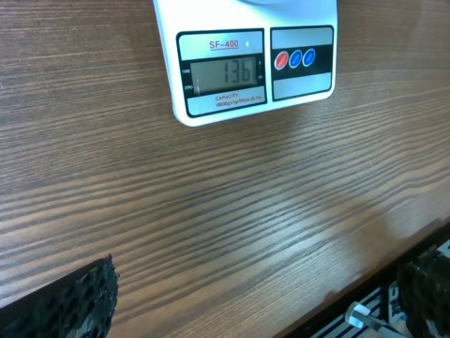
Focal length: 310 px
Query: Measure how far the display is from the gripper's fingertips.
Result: 6 in
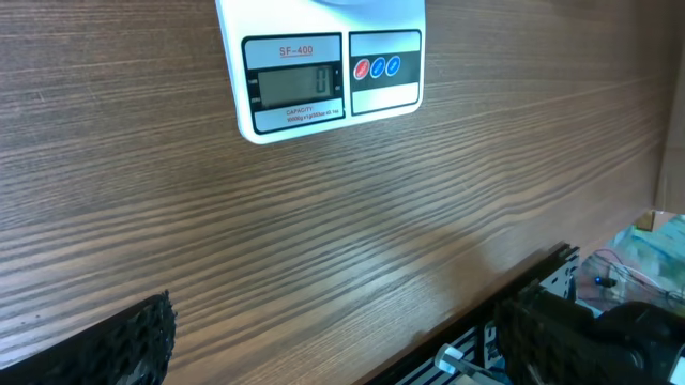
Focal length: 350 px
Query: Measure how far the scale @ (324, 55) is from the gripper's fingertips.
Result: 7 in
